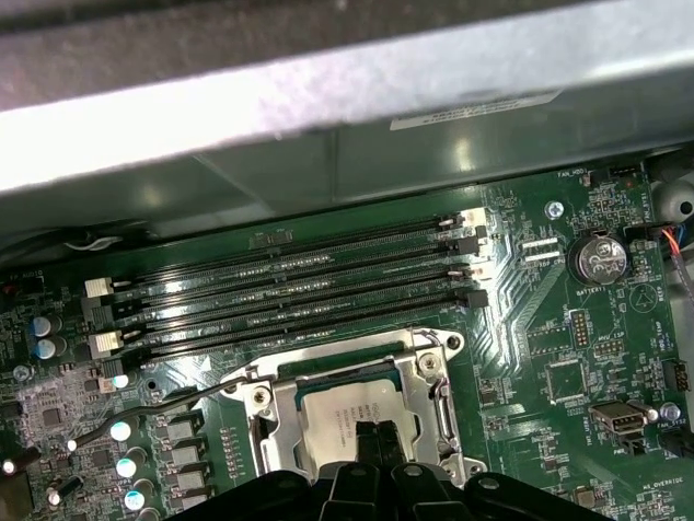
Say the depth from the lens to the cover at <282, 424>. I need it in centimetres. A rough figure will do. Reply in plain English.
The cover at <282, 424> appears at a camera distance of 16 centimetres.
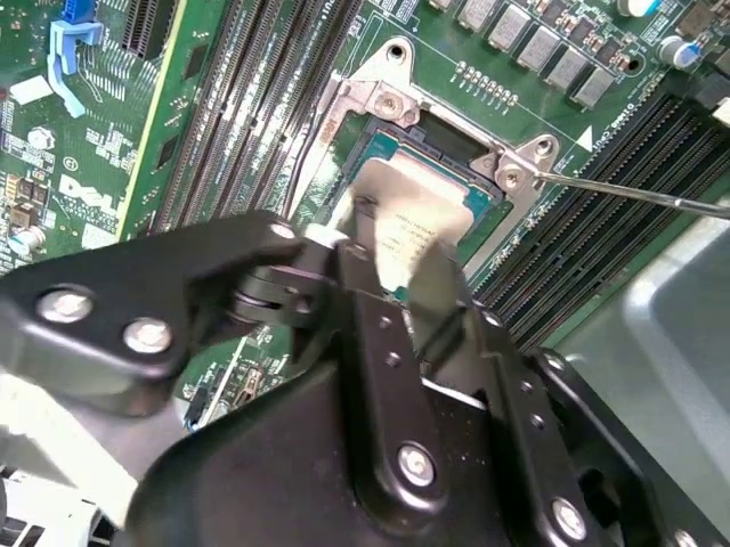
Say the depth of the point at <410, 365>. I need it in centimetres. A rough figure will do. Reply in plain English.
The point at <410, 365> appears at a camera distance of 8 centimetres.
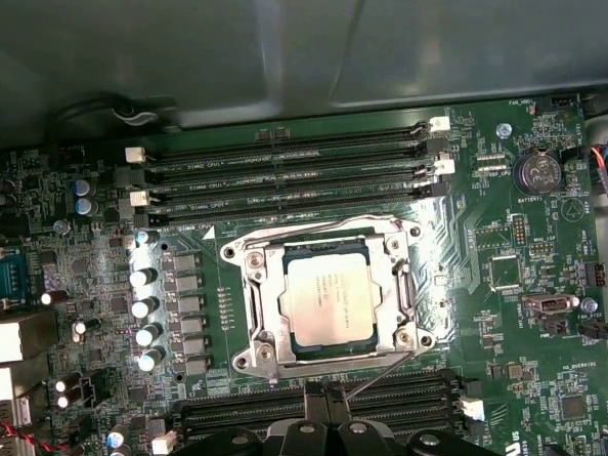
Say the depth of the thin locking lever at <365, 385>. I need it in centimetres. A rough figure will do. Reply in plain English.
The thin locking lever at <365, 385> appears at a camera distance of 20 centimetres.
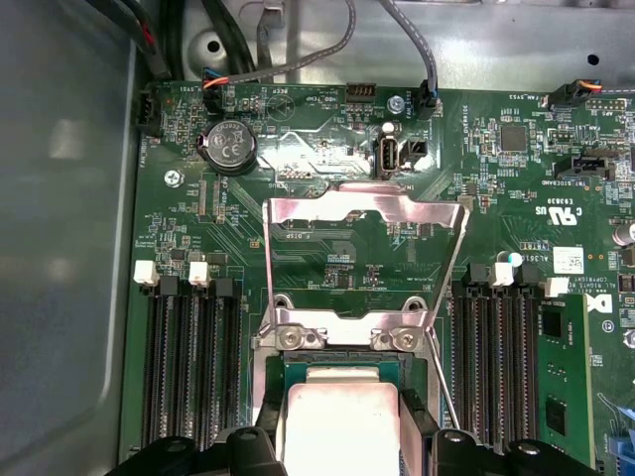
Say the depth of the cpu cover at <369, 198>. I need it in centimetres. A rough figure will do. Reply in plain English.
The cpu cover at <369, 198> appears at a camera distance of 12 centimetres.
